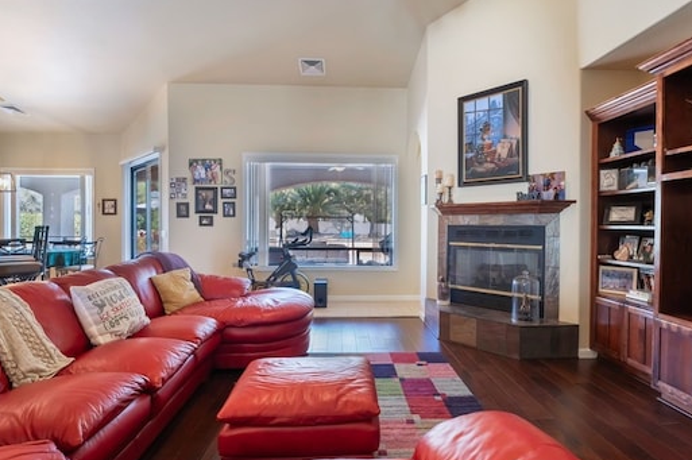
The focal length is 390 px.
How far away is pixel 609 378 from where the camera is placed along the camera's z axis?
3.07 meters

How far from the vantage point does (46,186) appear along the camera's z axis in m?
7.82

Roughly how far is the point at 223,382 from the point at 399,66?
4.56 m

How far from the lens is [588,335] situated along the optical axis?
3559mm

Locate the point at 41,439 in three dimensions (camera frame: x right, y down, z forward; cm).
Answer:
(-112, 77, 148)

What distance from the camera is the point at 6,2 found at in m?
3.96

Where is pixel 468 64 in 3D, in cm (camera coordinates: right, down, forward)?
(133, -179, 416)

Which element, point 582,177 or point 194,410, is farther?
point 582,177

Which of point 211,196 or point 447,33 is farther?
point 211,196

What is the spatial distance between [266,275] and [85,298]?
138 inches

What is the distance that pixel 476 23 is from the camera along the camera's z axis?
406 centimetres

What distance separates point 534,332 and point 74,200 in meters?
8.32

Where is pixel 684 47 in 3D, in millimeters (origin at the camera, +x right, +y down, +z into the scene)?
(2134, -1147, 2395)

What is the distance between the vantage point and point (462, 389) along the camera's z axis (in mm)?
2869

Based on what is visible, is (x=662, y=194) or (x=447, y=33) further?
(x=447, y=33)

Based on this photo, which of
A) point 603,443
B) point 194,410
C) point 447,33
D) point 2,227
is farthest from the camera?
point 2,227

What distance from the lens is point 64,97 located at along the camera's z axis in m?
6.07

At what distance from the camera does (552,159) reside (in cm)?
362

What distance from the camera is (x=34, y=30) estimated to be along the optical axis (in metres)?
4.40

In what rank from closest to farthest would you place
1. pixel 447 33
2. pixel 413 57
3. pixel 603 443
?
pixel 603 443 → pixel 447 33 → pixel 413 57

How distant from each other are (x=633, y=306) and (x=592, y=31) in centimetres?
233

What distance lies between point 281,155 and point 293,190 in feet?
1.88

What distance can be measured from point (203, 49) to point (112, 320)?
3.73m
